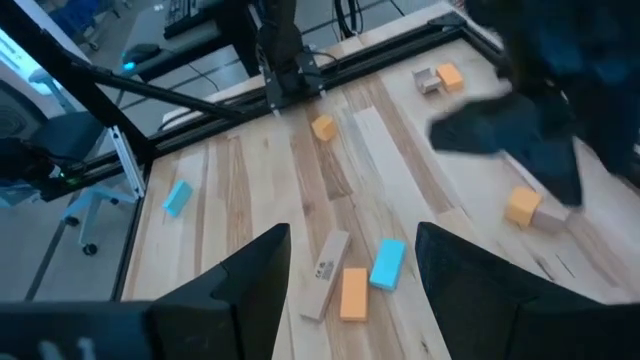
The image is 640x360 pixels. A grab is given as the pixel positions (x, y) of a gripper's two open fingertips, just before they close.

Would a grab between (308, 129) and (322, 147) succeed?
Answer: No

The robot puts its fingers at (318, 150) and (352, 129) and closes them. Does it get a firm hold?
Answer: No

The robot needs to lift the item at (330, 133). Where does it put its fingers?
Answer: [[315, 140], [336, 123]]

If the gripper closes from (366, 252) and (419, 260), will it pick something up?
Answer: Yes

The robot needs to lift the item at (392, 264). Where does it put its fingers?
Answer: [[366, 258], [413, 279]]

